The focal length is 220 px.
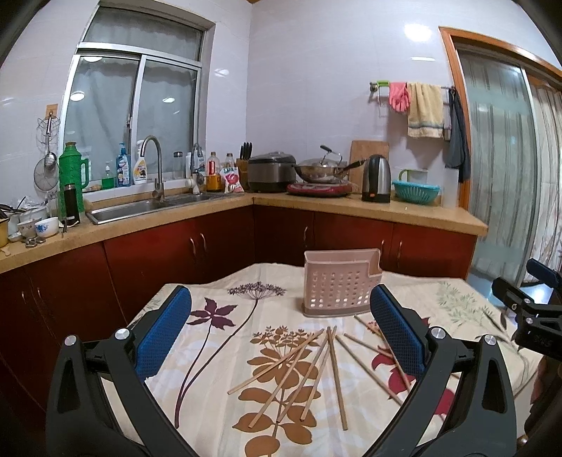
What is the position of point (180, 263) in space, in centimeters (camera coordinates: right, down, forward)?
(-41.0, 15.0, 80.7)

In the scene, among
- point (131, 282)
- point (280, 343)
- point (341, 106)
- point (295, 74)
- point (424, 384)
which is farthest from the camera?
point (295, 74)

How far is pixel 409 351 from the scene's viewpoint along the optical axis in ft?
0.216

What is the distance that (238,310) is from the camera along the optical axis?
496 mm

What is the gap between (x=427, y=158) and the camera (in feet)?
3.481

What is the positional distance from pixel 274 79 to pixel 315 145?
2.357 feet

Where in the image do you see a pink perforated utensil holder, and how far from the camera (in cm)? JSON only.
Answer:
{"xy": [339, 288], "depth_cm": 45.4}

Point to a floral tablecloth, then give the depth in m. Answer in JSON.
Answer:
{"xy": [225, 338], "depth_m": 0.402}

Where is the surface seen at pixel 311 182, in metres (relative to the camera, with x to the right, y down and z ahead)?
(0.163, -0.241, 1.164)

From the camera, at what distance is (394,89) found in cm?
97.5

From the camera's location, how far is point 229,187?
130.3 cm

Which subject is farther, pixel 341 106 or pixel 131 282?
pixel 341 106

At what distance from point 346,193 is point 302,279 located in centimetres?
66.9

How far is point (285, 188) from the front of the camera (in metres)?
1.271

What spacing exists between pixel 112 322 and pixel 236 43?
2.218 metres

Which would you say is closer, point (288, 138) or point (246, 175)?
point (246, 175)

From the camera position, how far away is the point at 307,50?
1.285 metres

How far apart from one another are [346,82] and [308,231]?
3.605ft

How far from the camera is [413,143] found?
43.09 inches

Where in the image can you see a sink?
[141,207]
